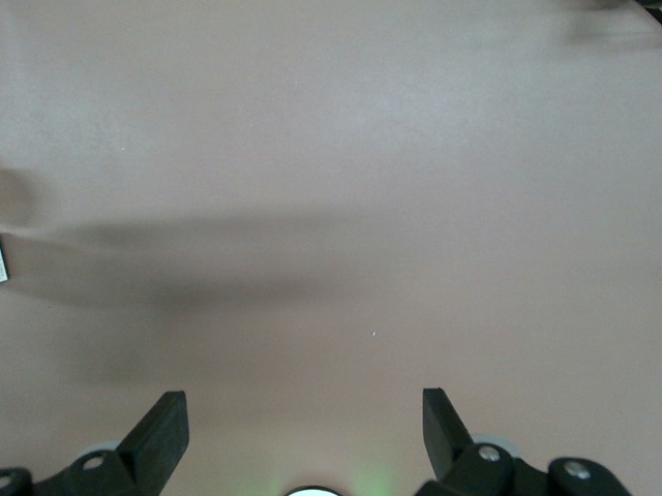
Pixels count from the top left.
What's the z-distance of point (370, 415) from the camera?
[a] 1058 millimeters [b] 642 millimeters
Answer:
b
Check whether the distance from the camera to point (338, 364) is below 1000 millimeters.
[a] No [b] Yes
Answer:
b
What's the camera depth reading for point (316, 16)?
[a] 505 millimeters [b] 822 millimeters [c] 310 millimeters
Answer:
a
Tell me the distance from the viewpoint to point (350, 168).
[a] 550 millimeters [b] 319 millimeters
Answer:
a
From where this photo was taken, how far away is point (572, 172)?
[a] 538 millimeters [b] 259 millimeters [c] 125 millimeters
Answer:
a
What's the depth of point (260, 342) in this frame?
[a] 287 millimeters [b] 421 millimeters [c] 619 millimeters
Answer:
c
